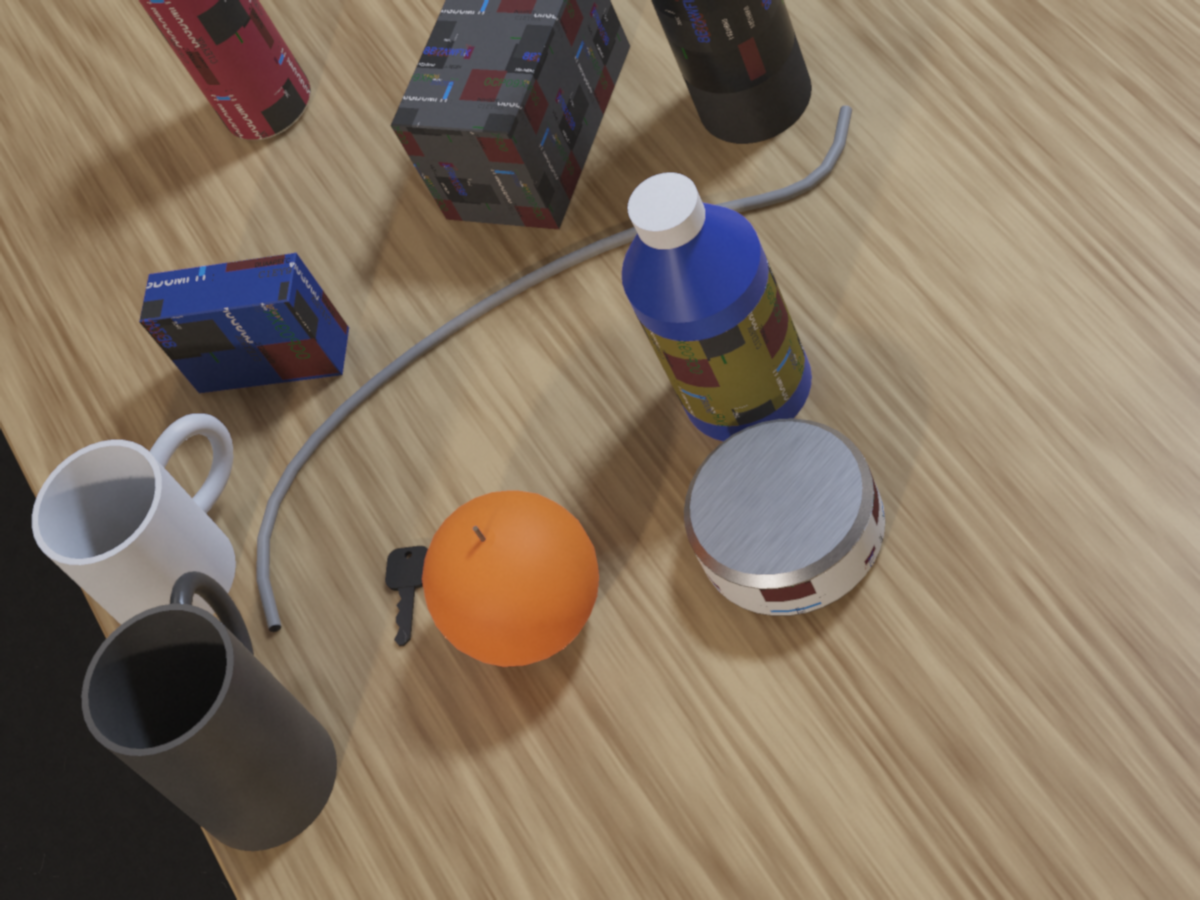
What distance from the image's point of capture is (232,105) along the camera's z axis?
46.74 inches

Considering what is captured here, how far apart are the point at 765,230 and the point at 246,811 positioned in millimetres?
376

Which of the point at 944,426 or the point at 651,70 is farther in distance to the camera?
the point at 651,70

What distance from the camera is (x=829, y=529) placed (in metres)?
0.938

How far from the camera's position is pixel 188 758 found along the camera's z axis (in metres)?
0.903

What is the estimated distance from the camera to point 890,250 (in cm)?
104.8

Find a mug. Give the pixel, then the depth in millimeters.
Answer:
(244, 740), 918 millimeters

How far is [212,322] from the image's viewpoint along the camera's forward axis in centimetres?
107.6

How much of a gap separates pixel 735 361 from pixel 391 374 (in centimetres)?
21.1

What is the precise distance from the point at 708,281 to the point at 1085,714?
0.238 m

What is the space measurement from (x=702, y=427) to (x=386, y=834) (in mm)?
235

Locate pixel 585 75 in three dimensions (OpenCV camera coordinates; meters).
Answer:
(-0.007, -0.192, 1.122)

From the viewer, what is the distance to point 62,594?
78.43 inches

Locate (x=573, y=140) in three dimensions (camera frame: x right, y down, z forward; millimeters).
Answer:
(-14, -158, 1119)

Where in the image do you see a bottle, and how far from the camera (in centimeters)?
(712,310), 93.2 centimeters

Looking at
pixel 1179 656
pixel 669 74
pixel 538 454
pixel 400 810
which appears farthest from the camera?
pixel 669 74

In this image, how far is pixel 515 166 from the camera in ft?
3.533

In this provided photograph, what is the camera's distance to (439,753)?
98.0 centimetres

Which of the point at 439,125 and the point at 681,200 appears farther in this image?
the point at 439,125
